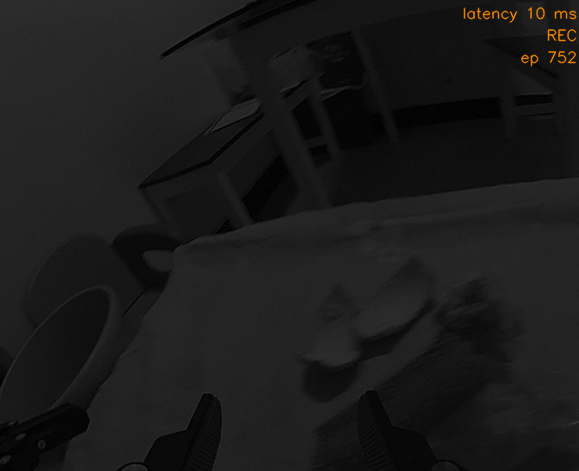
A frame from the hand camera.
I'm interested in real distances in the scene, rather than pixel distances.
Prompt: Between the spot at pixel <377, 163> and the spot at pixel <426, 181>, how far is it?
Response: Measured in 3D, the distance from the spot at pixel <426, 181> to the spot at pixel <377, 163> is 0.31 metres.

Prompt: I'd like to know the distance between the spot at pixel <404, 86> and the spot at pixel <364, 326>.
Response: The direct distance between the spot at pixel <404, 86> and the spot at pixel <364, 326> works out to 1.74 metres.

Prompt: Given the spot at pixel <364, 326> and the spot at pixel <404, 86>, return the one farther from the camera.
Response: Comparing the spot at pixel <364, 326> with the spot at pixel <404, 86>, the object at greater depth is the spot at pixel <404, 86>.

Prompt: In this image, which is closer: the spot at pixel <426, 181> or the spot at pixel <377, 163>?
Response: In the comparison between the spot at pixel <426, 181> and the spot at pixel <377, 163>, the closer to the camera is the spot at pixel <426, 181>.

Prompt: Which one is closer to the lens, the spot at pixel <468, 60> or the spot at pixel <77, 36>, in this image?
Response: In the depth comparison of the spot at pixel <468, 60> and the spot at pixel <77, 36>, the closer one is the spot at pixel <77, 36>.

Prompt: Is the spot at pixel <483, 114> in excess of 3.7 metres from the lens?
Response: no

